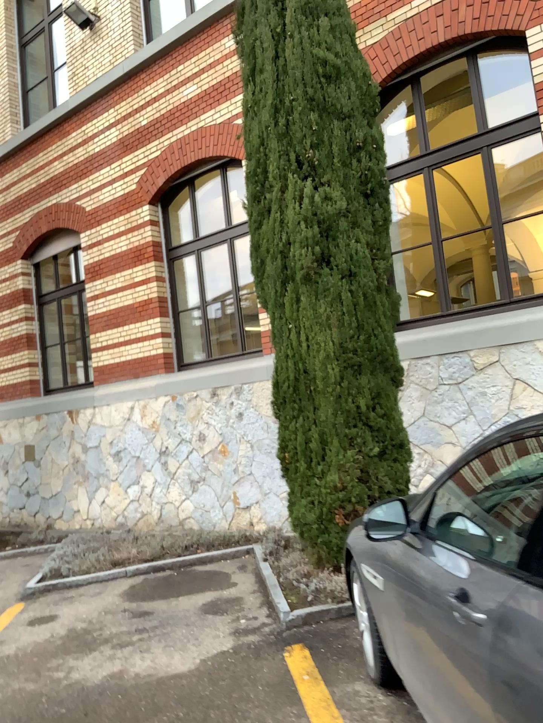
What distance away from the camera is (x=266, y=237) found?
4695mm

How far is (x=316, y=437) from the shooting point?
4461mm

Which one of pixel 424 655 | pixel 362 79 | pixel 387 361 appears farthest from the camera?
pixel 362 79

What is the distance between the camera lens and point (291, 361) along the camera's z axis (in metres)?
4.61

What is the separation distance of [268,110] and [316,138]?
48cm

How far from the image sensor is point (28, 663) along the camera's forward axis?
3973 mm

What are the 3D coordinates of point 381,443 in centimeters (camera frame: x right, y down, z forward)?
(81, 65, 441)

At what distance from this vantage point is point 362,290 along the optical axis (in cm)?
443

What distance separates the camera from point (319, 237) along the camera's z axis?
14.7ft

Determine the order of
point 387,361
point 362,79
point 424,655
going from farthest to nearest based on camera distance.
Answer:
point 362,79, point 387,361, point 424,655

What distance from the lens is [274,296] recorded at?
4668mm

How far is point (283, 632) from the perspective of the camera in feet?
12.8

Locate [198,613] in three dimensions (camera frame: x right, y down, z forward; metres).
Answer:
(-0.54, 1.93, 4.50)

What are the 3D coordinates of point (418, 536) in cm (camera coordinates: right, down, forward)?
(55, 68, 224)

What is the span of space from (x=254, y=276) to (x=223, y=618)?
255 cm

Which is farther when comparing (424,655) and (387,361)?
(387,361)

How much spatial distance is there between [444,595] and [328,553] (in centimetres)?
279

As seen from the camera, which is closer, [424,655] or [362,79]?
[424,655]

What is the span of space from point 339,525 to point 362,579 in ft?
4.91

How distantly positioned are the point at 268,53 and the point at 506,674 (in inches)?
182

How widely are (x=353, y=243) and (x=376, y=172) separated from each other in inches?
25.4

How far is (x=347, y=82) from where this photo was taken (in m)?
4.66
